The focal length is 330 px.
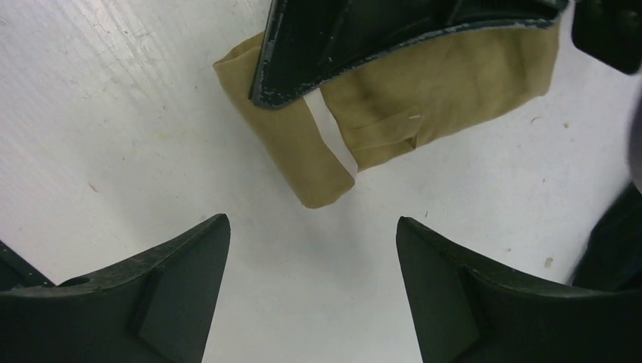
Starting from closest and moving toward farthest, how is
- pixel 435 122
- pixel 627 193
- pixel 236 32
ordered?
pixel 236 32 < pixel 435 122 < pixel 627 193

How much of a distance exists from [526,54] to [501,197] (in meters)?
0.104

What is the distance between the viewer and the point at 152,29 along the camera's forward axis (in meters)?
0.146

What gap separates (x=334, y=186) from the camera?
169 millimetres

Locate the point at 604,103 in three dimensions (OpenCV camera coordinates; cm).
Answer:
(19.9, -5.4, 22.5)

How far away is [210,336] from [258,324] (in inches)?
1.37

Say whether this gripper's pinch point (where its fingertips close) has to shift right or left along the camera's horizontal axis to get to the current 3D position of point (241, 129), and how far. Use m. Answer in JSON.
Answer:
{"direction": "left", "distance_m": 0.038}

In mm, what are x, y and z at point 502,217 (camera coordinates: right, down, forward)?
(141, 28, 251)

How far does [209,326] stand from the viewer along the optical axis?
0.389 ft

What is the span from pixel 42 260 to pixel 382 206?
0.662ft

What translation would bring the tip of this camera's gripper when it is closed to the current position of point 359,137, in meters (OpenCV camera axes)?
(0.025, -0.042, 0.028)

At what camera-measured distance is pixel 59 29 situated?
138mm

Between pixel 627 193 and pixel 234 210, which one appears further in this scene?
pixel 627 193

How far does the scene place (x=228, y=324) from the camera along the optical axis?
233 millimetres

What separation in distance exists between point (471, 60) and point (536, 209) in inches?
5.68

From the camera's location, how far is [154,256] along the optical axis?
9.2 cm

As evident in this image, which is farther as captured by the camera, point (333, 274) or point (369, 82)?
point (333, 274)

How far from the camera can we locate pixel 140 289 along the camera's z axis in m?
0.074

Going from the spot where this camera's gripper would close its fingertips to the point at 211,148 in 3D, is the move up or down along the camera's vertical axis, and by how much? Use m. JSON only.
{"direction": "up", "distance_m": 0.036}

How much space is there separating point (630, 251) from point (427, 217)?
0.628 ft

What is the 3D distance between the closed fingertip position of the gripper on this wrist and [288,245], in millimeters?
72

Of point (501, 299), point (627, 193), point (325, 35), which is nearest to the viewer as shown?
point (501, 299)

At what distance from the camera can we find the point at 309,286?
0.235 m

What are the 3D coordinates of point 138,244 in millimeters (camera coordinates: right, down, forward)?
(-104, 37, 190)

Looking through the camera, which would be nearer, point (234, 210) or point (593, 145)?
point (234, 210)

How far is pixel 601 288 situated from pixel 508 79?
232mm

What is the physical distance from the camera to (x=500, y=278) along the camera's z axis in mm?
75
